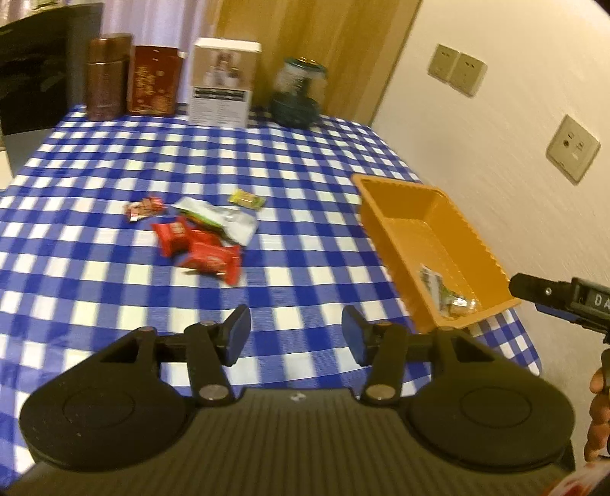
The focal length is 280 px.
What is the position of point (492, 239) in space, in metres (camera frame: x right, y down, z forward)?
(0.379, -0.008, 0.462)

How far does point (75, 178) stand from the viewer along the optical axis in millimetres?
344

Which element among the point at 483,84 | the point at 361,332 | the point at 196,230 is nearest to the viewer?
the point at 361,332

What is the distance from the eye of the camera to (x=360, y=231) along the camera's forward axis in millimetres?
436

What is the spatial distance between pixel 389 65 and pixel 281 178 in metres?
0.528

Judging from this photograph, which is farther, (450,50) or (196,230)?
(450,50)

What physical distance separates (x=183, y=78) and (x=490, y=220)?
759 mm

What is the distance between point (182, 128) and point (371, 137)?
1.661 ft

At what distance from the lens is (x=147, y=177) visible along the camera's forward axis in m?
0.393

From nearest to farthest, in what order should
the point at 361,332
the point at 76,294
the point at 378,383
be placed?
the point at 378,383 → the point at 361,332 → the point at 76,294

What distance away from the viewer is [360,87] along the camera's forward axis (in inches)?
28.15

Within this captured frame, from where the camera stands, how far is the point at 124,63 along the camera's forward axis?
0.422m

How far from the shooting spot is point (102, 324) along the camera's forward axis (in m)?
0.225

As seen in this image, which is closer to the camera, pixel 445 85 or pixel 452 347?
pixel 452 347

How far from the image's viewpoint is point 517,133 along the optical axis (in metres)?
0.381

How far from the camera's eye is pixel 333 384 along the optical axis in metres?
0.253

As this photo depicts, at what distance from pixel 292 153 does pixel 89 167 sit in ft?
1.281

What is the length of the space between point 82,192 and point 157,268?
19.8 centimetres

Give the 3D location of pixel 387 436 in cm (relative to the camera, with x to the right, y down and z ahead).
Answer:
(1.8, 3.9, 4.6)

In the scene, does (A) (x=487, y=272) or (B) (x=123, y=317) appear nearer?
(B) (x=123, y=317)

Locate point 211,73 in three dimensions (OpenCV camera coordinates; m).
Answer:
(-0.171, -0.336, 0.476)

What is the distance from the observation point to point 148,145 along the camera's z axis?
45.8cm

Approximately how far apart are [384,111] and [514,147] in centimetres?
44.1
